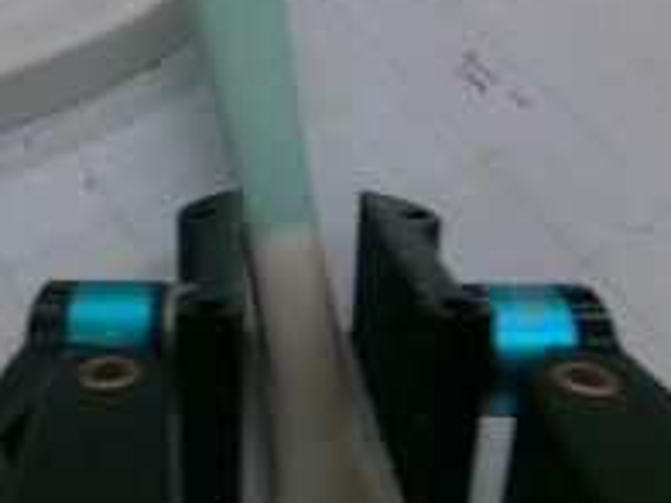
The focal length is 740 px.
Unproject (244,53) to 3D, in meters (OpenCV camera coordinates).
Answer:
(-0.013, -0.029, 0.107)

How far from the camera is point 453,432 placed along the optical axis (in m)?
0.079

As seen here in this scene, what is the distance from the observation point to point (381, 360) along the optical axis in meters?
0.089

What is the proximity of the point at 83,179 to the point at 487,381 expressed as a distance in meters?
0.076

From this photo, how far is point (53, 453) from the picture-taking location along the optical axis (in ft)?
0.182

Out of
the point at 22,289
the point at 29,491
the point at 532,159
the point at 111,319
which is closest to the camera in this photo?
the point at 29,491

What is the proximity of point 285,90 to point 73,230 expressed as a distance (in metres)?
0.041

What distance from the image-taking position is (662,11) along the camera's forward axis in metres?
0.158

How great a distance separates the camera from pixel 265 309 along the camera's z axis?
95 mm

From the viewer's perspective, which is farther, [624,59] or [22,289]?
[624,59]

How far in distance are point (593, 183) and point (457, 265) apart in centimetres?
3.1

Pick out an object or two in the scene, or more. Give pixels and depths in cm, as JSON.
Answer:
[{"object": "spoon", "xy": [255, 87], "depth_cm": 10.5}]

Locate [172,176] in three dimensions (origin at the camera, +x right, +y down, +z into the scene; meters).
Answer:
(-0.028, -0.013, 0.124)

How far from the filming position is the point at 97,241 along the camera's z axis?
11.6 cm

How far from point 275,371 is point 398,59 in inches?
2.94

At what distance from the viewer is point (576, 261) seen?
12.6 centimetres

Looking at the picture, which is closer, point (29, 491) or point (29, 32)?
point (29, 491)

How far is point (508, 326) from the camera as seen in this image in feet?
0.263
